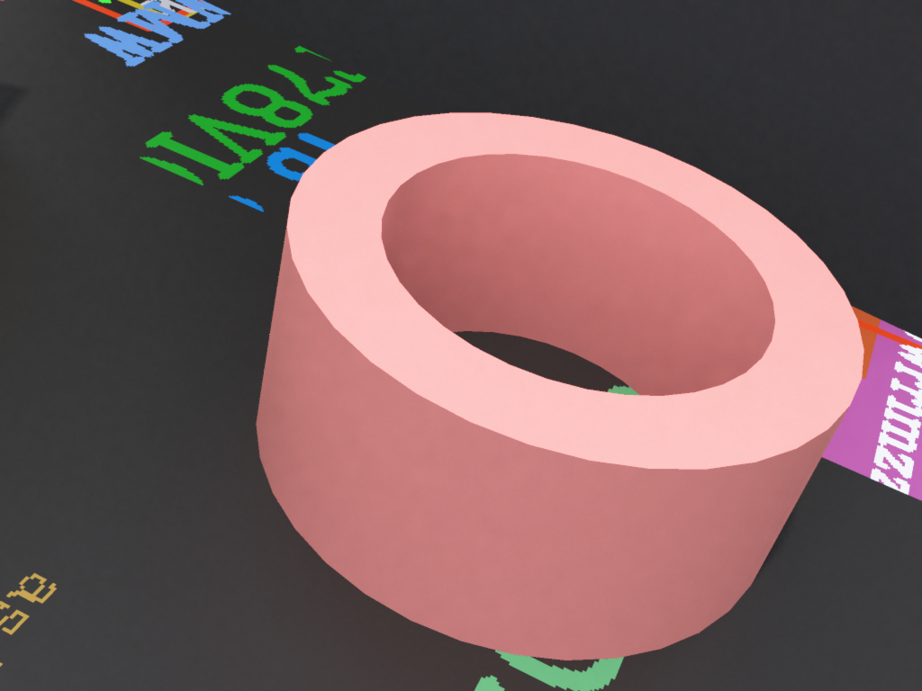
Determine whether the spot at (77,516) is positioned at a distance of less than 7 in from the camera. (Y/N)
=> N
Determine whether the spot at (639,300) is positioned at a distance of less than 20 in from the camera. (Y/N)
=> Y
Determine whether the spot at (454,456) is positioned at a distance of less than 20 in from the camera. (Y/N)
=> Y
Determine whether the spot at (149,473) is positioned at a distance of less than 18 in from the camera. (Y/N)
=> Y
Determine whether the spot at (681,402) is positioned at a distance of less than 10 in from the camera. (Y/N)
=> Y
